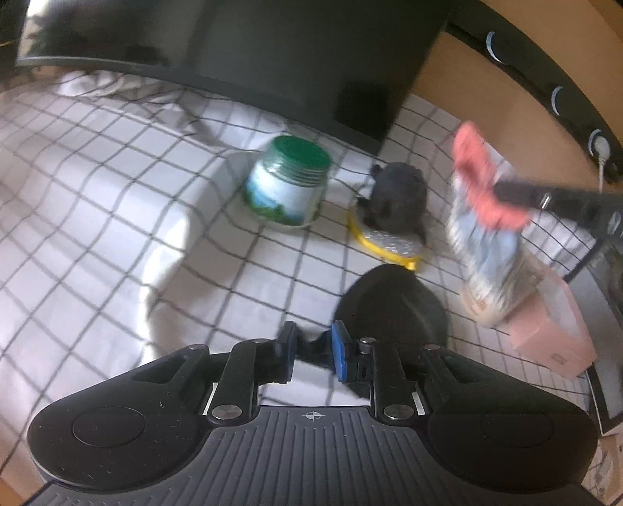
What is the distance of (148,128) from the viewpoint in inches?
10.19

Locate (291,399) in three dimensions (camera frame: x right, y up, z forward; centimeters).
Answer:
(-1.6, -9.5, 17.9)

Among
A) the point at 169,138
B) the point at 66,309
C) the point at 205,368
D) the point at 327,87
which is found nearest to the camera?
the point at 205,368

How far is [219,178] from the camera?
26.3 cm

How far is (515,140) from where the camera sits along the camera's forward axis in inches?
15.53

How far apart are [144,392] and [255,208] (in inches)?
9.19

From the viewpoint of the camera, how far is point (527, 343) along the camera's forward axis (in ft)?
0.984

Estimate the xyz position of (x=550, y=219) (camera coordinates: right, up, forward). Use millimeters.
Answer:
(475, 76, 444)

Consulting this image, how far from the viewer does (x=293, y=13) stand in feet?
0.796

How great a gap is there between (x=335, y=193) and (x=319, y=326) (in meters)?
0.210

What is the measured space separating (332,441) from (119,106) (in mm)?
408

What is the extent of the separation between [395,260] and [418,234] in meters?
0.069

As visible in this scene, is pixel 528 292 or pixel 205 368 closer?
pixel 205 368

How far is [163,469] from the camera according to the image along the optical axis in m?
0.039

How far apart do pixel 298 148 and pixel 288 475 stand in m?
0.271

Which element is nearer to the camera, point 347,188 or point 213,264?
point 213,264

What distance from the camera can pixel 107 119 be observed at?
24.5cm

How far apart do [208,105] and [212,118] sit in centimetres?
2.9

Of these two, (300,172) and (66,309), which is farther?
(300,172)

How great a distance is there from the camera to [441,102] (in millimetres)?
385

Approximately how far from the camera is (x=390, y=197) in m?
0.304

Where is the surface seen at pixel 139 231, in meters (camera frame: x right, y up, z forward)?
(-0.143, 0.021, 0.207)

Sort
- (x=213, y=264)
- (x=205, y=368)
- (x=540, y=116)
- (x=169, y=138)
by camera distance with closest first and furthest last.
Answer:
(x=205, y=368), (x=213, y=264), (x=169, y=138), (x=540, y=116)
